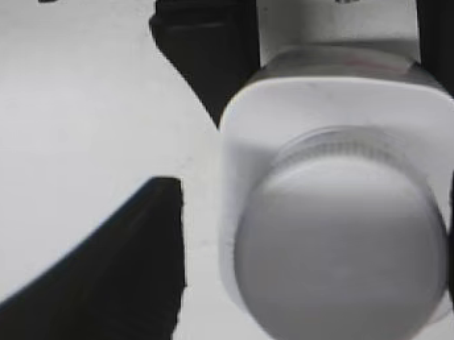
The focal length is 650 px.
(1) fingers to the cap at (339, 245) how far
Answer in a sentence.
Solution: The cap at (339, 245) lies roughly 0.012 metres from the fingertips.
